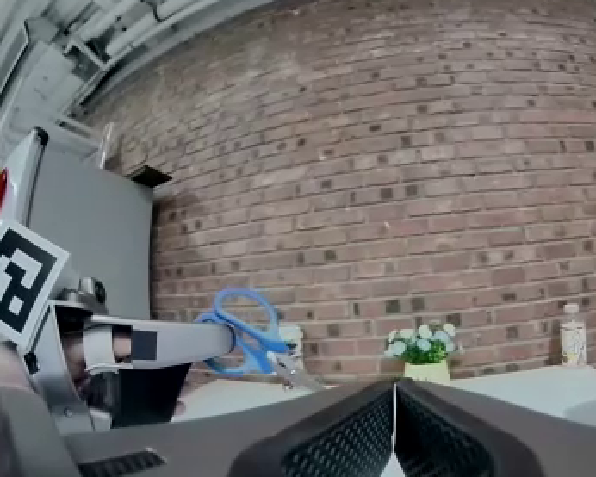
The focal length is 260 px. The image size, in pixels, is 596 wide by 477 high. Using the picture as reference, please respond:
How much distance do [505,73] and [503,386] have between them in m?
1.04

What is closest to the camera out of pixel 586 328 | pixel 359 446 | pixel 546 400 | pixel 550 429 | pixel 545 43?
pixel 550 429

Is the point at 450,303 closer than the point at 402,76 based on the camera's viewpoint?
Yes

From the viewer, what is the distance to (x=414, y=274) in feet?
2.28

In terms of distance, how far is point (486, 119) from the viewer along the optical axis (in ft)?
2.15

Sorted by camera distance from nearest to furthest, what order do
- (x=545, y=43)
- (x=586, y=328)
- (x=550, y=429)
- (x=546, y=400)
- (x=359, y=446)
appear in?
1. (x=550, y=429)
2. (x=359, y=446)
3. (x=546, y=400)
4. (x=586, y=328)
5. (x=545, y=43)

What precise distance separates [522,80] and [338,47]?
731 millimetres

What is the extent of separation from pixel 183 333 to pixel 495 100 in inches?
39.58

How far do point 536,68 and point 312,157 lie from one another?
904 mm

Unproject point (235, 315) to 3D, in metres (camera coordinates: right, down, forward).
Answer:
(-0.231, 0.270, 0.952)

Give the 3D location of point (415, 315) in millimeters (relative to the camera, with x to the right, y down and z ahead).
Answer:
(328, 228, 676)

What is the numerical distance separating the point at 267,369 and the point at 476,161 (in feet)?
2.62

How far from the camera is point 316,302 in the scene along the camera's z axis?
2.692 feet

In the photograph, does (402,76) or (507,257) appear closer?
(507,257)

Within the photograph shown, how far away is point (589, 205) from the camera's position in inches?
18.21

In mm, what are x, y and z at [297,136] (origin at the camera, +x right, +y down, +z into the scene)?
(-16, -366, 947)

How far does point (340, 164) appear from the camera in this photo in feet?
2.80

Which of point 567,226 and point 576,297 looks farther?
point 567,226

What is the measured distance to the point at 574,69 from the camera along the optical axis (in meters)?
0.51

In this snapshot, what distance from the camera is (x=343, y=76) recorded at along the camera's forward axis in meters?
0.91

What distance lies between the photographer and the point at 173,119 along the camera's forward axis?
129.9 centimetres

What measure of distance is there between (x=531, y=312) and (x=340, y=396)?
782mm

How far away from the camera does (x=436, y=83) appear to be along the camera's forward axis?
2.453 ft
